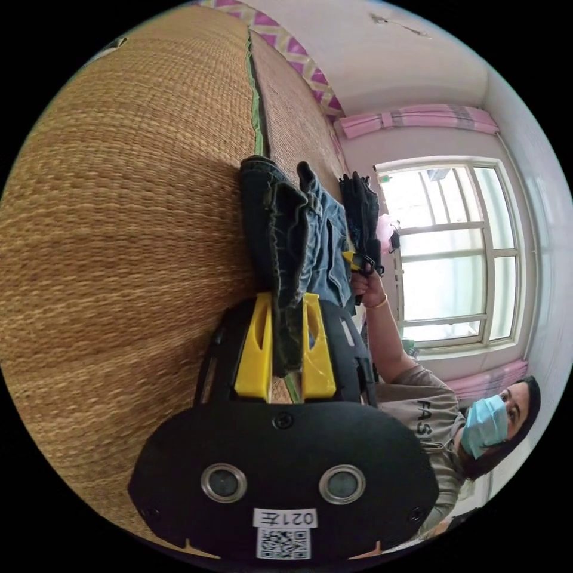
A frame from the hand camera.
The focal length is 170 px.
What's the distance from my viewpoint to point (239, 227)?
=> About 18.0 cm.
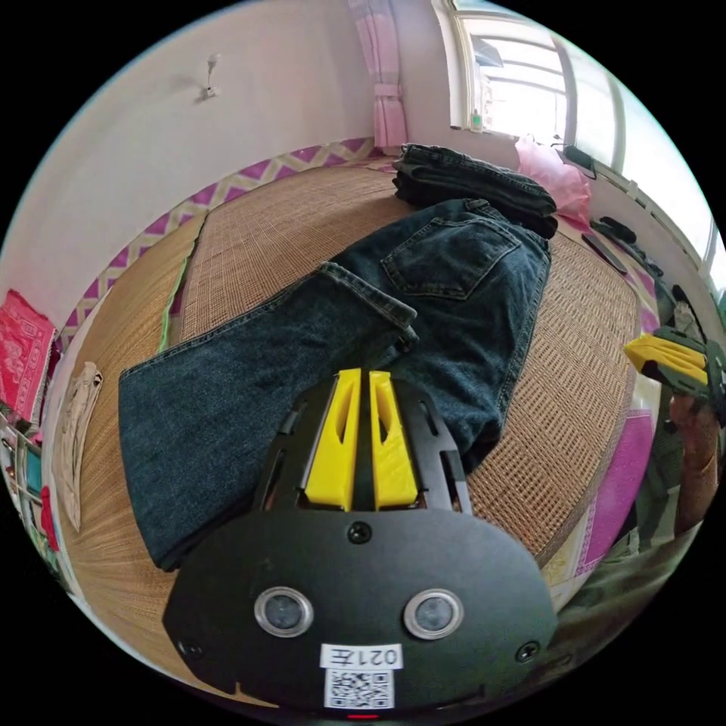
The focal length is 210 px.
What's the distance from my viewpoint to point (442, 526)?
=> About 4.8 cm.
